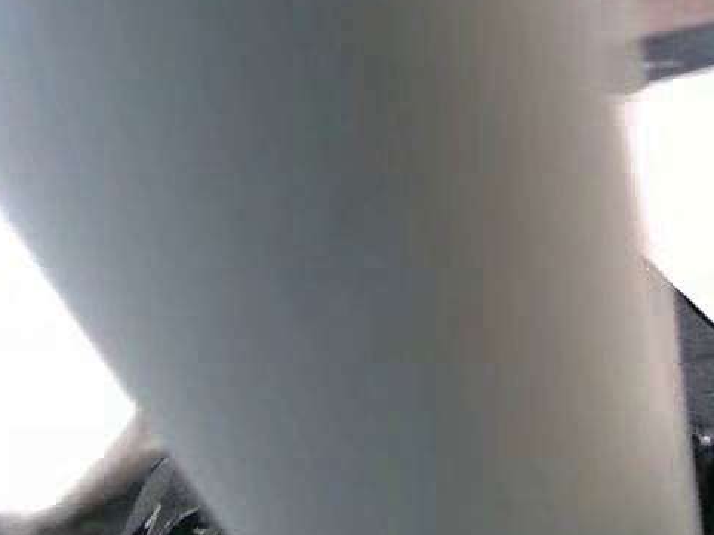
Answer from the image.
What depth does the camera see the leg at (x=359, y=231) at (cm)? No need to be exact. Roughly 5 cm from the viewpoint.
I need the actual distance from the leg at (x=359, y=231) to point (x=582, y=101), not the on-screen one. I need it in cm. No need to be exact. They're about 2 cm apart.
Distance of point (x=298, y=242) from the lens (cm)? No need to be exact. 5 cm from the camera.
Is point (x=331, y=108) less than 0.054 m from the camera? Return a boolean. true
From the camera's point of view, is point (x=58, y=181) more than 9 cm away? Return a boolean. false
